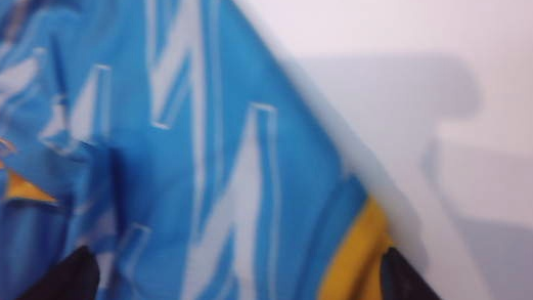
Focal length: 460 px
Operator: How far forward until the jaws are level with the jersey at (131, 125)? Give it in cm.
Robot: 13.1cm
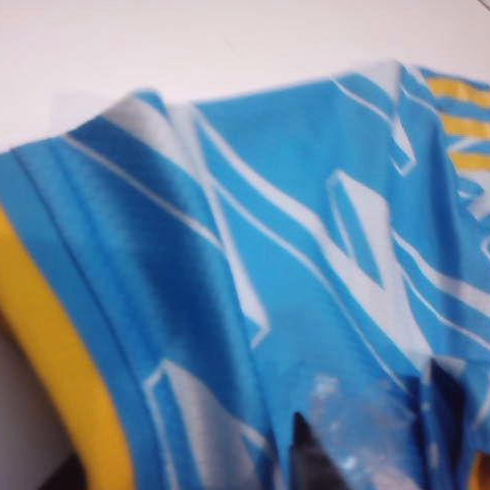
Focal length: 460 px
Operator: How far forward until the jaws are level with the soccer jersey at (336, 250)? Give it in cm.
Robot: 7.9cm
